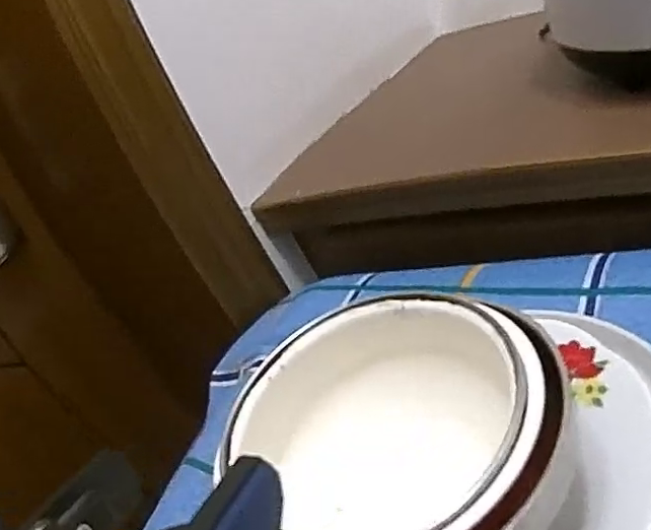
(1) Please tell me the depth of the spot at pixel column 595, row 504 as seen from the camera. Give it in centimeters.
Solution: 18.3 cm from the camera.
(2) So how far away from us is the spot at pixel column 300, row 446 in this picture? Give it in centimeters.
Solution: Close to 21.4 cm.
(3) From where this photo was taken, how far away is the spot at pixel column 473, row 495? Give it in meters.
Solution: Depth: 0.153 m.
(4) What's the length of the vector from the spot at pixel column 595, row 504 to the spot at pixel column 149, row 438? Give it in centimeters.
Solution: It comes to 56.0 cm.
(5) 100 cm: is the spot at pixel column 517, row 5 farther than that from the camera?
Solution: no
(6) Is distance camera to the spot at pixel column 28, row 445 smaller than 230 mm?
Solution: no
